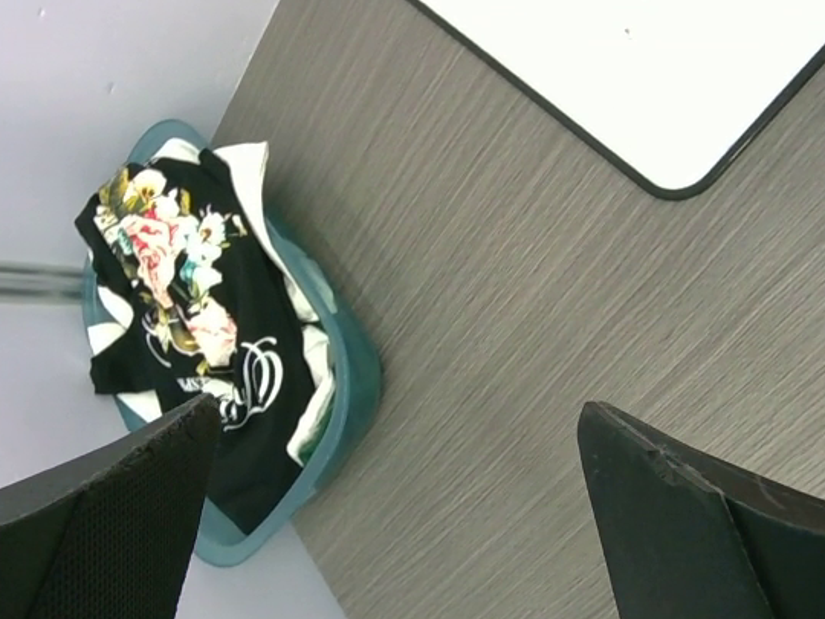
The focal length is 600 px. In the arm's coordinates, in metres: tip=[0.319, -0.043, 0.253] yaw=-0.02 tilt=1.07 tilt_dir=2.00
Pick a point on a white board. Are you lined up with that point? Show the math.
White board: at (663, 61)
Going straight down, the gripper lands at: (675, 379)
Gap right in the picture ≈ -0.001 m
Gap up in the picture ≈ 0.181 m
Picture right, in the arm's axes = (cos(yaw), sin(yaw)) = (cos(-0.02), sin(-0.02)) = (1.000, -0.020)
Picture up, in the arm's axes = (-sin(yaw), cos(yaw)) = (0.020, 1.000)
Move = gap right * picture right + gap up * picture up = -0.001 * (1.000, -0.020) + 0.181 * (0.020, 1.000) = (0.003, 0.181) m
Target = tip + move = (0.319, -0.043) + (0.003, 0.181) = (0.322, 0.138) m
Length of the move = sqrt(0.003^2 + 0.181^2) = 0.181 m
Lined up (within 0.02 m)? 0.181 >= 0.02, so no
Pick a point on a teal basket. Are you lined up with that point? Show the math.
Teal basket: at (222, 546)
Going straight down, the gripper lands at: (675, 379)
Gap right in the picture ≈ -0.314 m
Gap up in the picture ≈ -0.133 m
Picture right, in the arm's axes = (cos(yaw), sin(yaw)) = (cos(-0.02), sin(-0.02)) = (1.000, -0.020)
Picture up, in the arm's axes = (-sin(yaw), cos(yaw)) = (0.020, 1.000)
Move = gap right * picture right + gap up * picture up = -0.314 * (1.000, -0.020) + (-0.133) * (0.020, 1.000) = (-0.317, -0.127) m
Target = tip + move = (0.319, -0.043) + (-0.317, -0.127) = (0.002, -0.170) m
Length of the move = sqrt((-0.317)^2 + (-0.127)^2) = 0.341 m
Lined up (within 0.02 m)? 0.341 >= 0.02, so no
